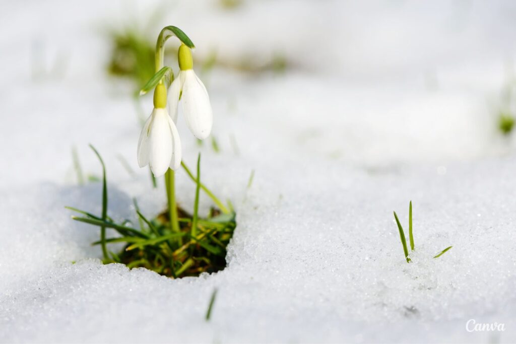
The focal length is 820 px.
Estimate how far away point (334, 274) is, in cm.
25.1
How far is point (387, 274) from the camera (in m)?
0.251
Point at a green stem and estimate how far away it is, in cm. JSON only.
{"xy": [196, 202], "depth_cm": 27.4}
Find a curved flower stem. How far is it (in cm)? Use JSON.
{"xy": [157, 66], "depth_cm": 25.5}
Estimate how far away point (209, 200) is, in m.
0.307
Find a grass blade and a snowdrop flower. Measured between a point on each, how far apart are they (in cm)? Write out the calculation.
Grass blade: pixel (104, 204), depth ~ 27.4 cm
Snowdrop flower: pixel (190, 97), depth ~ 24.0 cm
Gap across the image ~ 4.6 cm
Depth gap = 27.4 - 24.0 = 3.4 cm
Distance = sqrt(gap across the image**2 + depth gap**2) = sqrt(4.6**2 + 3.4**2) = 5.7 cm
